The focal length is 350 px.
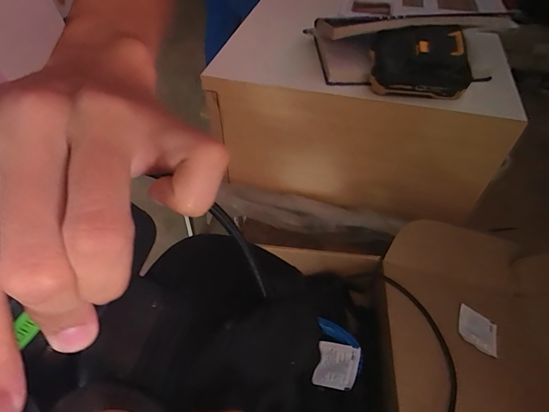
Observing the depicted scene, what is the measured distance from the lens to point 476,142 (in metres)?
0.430

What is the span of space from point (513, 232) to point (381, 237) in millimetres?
253

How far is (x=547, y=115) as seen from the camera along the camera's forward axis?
31.55 inches

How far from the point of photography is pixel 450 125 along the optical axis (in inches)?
16.36

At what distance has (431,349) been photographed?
1.290 feet

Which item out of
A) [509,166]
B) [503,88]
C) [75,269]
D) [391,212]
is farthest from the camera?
[509,166]

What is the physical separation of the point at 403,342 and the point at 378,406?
75 millimetres

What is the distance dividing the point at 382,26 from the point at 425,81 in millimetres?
88

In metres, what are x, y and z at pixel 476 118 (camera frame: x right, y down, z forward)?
(0.235, -0.101, 0.404)

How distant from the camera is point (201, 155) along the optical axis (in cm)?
11.4

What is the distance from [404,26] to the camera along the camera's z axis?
41.6 cm

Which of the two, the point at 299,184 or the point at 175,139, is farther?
the point at 299,184

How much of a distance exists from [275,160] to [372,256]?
21.0 cm

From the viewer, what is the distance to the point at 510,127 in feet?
1.324

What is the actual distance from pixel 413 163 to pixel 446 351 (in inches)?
9.43

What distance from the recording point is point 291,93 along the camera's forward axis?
45.6 cm

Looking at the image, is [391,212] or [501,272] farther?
[391,212]

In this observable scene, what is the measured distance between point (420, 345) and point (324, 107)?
0.307m

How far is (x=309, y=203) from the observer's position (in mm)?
557

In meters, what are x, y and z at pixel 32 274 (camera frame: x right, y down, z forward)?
(-0.067, 0.019, 0.096)

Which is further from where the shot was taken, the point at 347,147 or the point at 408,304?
the point at 347,147

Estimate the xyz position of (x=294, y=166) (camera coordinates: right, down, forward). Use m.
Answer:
(0.032, -0.062, 0.546)

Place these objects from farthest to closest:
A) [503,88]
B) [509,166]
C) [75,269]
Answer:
[509,166] → [503,88] → [75,269]
